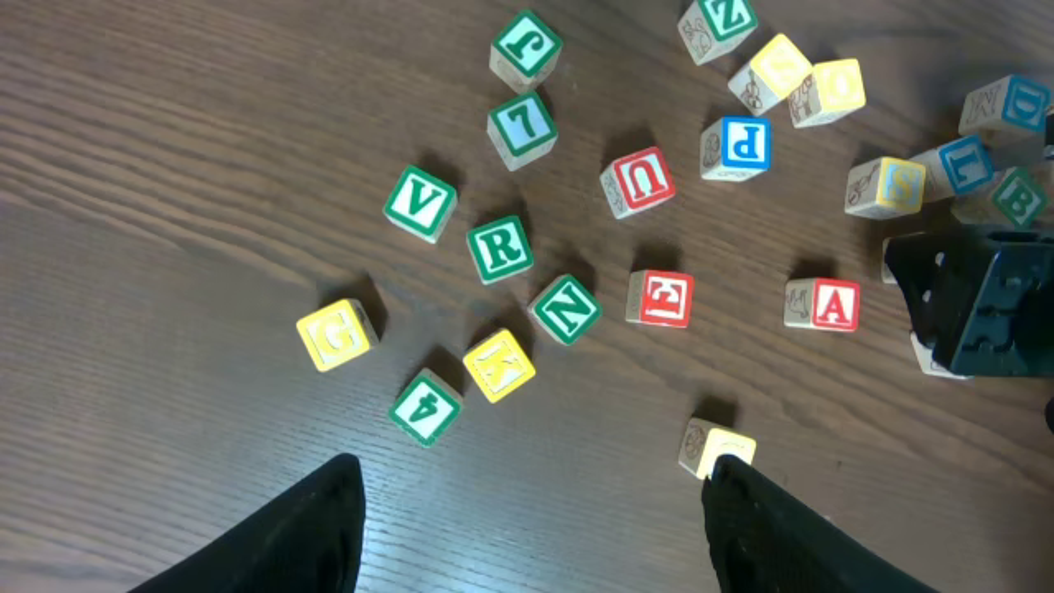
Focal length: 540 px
Prompt: Would the yellow block at <781, 65> have to move leftward in the picture to reach its centre?
Options: yes | no
Response: yes

Prompt: If rows were numbered upward starting from the bottom edge, which of the yellow cube at <338, 336> or the yellow block at <781, 65> would be in a higher-numbered row?
Options: the yellow cube | the yellow block
Response: the yellow block

Prompt: If you scanned the image starting at its left edge, which would you reach last, the yellow block at <781, 65> or the yellow cube at <338, 336>?
Options: the yellow cube | the yellow block
Response: the yellow block

Prompt: To slide the yellow cube at <338, 336> to the nearest side edge of the photo, which way should it move, right or left?
Options: left | right
Response: left

